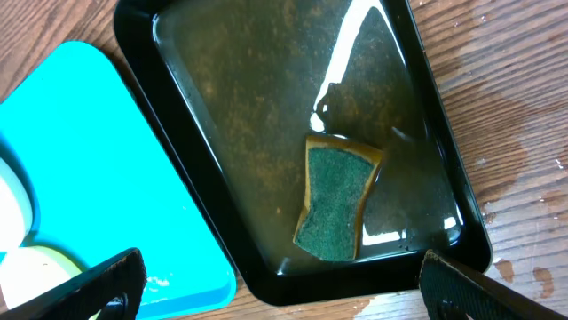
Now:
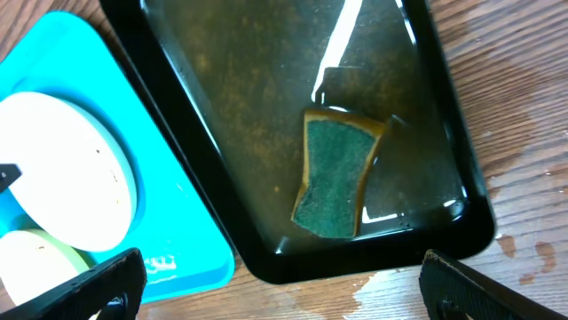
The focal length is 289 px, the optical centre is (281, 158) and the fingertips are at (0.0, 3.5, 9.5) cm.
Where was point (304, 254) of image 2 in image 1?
[306, 276]
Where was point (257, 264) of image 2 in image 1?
[258, 285]
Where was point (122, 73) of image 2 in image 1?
[132, 98]
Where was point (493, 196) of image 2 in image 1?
[490, 221]
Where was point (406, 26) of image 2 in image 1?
[400, 58]
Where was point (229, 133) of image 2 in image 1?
[233, 156]
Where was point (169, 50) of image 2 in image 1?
[177, 76]
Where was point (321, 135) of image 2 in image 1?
[321, 161]
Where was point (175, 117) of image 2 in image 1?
[181, 142]
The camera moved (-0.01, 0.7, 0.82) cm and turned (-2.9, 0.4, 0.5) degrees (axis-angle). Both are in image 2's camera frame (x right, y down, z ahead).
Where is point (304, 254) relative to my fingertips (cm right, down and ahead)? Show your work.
Match in image 1: (306, 276)
Lens distortion: small
Without the rotation = (306, 276) rotated by (2.9, -0.4, -0.5) degrees = (304, 259)
Disparity in y = 259 − 254 = 5 px, too small to triangulate
Depth by eye ≈ 26.6 cm
Right of the camera = (x − centre x) × depth / focal length = (304 − 281) × 26.6 / 289 = 2.1 cm
Down from the camera = (y − centre y) × depth / focal length = (254 − 158) × 26.6 / 289 = 8.8 cm
Offset = (right, down, depth) − fingertips = (2.1, 8.8, 26.6) − (0.0, 3.5, 9.5) = (2.1, 5.3, 17.1) cm
Is that point where the fingertips would close? no
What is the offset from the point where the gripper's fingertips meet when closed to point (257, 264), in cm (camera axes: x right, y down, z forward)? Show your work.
Match in image 1: (258, 285)
Lens distortion: small
Without the rotation = (258, 285) rotated by (2.9, -0.4, -0.5) degrees = (257, 268)
Disparity in y = 268 − 264 = 4 px, too small to triangulate
Depth by eye ≈ 25.6 cm
Right of the camera = (x − centre x) × depth / focal length = (257 − 281) × 25.6 / 289 = -2.1 cm
Down from the camera = (y − centre y) × depth / focal length = (264 − 158) × 25.6 / 289 = 9.4 cm
Offset = (right, down, depth) − fingertips = (-2.1, 9.4, 25.6) − (0.0, 3.5, 9.5) = (-2.1, 5.9, 16.1) cm
Is that point where the fingertips would close? no
